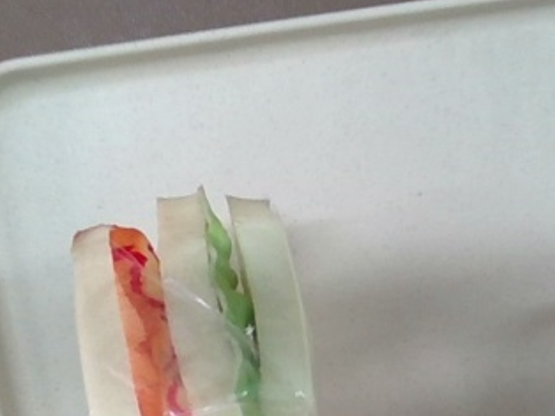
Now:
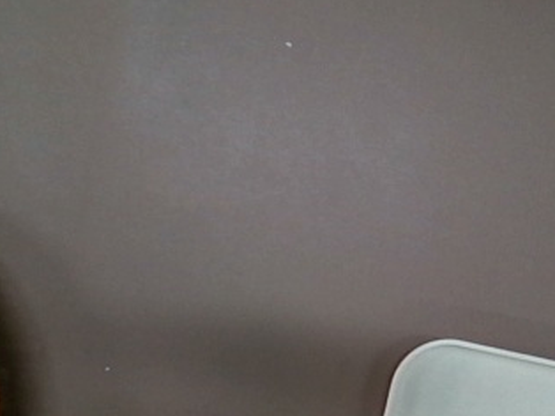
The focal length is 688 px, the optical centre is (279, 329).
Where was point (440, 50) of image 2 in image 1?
out of view
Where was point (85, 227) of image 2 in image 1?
out of view
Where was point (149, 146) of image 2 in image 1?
out of view
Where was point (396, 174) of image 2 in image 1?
out of view
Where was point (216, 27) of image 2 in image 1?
out of view
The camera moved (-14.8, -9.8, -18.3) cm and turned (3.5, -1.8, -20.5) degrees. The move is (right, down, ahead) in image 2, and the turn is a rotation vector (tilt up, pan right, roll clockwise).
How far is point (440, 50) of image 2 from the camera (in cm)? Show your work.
Match in image 1: out of view, so can't triangulate
Estimated depth ≈ 39.1 cm
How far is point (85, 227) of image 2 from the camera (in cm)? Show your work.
Match in image 1: out of view, so can't triangulate
Estimated depth ≈ 41.6 cm
